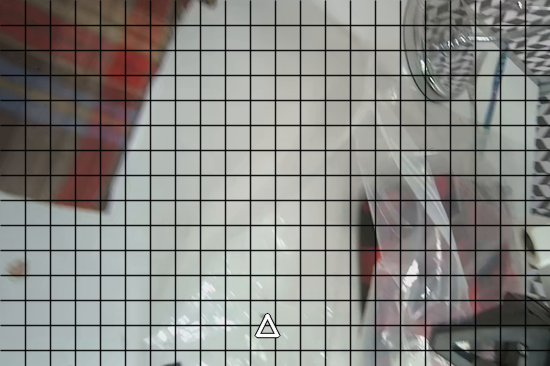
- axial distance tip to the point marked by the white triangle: 16.1 cm
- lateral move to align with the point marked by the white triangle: left 1.9 cm
